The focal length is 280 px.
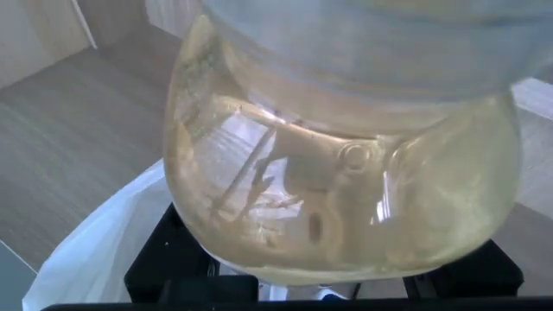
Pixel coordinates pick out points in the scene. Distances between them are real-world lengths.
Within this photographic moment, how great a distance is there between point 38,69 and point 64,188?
0.289 meters

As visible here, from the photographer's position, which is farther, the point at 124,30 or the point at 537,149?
the point at 124,30

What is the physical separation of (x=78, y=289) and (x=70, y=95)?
37.1 cm

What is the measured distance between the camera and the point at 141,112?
1.594ft

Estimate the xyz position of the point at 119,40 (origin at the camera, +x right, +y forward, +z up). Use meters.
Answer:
(-0.338, 0.603, 0.246)

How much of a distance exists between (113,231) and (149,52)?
41.5 centimetres

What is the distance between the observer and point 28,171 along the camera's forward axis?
402mm

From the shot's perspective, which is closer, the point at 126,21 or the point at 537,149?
the point at 537,149

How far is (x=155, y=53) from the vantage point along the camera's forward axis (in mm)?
585

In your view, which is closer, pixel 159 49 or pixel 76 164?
pixel 76 164

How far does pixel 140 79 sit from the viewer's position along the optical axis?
21.05 inches

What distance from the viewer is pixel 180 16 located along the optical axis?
0.555 meters

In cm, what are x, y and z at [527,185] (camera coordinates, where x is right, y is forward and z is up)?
(37.0, 40.9, -4.6)

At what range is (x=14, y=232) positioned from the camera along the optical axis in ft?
1.151

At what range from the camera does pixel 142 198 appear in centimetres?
33.2

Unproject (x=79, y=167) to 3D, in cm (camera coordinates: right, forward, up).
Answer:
(-29.3, 41.4, -2.0)

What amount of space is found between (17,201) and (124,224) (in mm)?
185

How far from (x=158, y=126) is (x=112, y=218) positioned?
0.660 ft

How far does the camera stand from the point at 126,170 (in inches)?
16.43

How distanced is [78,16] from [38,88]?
15.6 cm

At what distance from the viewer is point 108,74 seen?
535 millimetres
